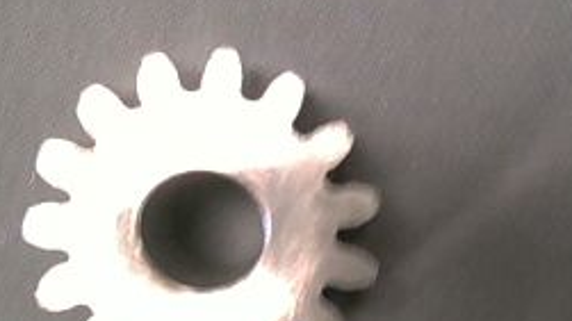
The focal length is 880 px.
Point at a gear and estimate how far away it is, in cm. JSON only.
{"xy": [206, 128], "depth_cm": 10.5}
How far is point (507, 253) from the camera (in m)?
0.130
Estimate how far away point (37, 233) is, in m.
0.108
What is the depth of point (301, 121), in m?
0.126
